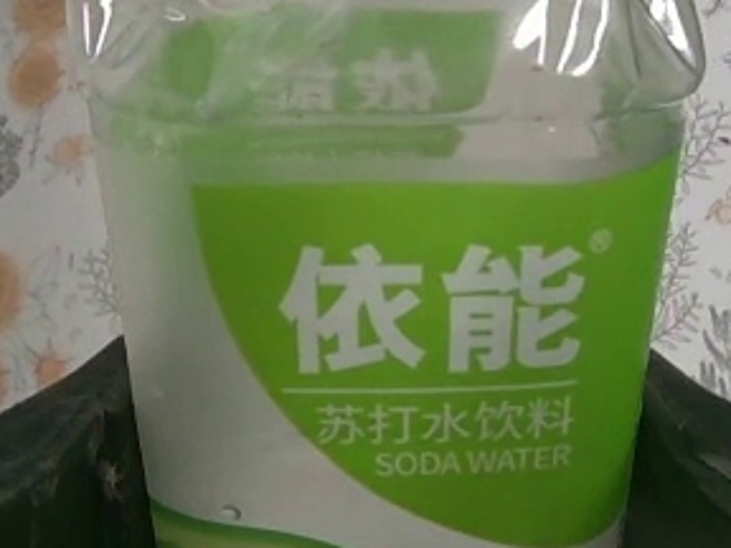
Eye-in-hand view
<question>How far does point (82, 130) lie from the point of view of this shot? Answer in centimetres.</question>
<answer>47.5 cm</answer>
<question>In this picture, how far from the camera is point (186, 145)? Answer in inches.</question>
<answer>3.2 in</answer>
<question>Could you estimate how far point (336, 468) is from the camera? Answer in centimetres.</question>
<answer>9.3 cm</answer>
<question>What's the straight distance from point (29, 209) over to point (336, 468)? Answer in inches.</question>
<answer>16.5 in</answer>
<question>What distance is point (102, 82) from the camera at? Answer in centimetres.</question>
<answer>8.6 cm</answer>
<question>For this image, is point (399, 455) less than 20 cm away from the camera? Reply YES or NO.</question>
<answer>YES</answer>
